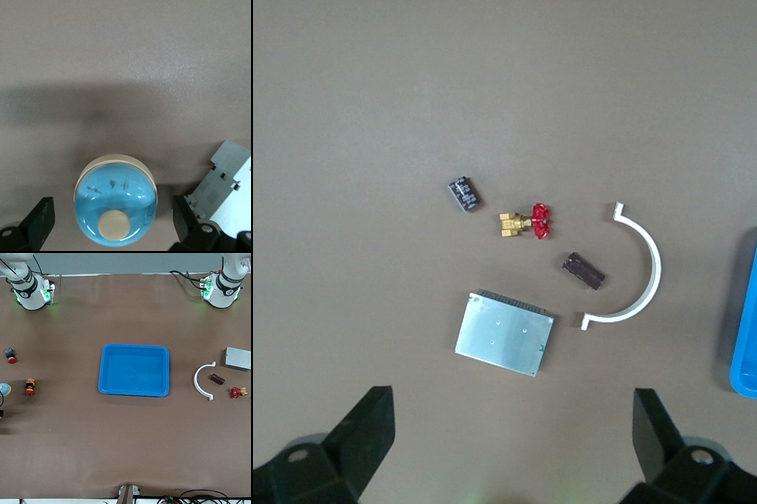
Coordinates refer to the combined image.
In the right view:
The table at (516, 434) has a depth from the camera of 67 cm.
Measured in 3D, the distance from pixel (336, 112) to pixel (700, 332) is 65 cm.
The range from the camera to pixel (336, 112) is 64 cm.
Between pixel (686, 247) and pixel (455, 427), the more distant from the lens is pixel (455, 427).
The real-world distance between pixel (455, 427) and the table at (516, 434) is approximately 10 cm.
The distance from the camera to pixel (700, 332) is 61 cm.
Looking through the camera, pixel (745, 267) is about 58 cm away.
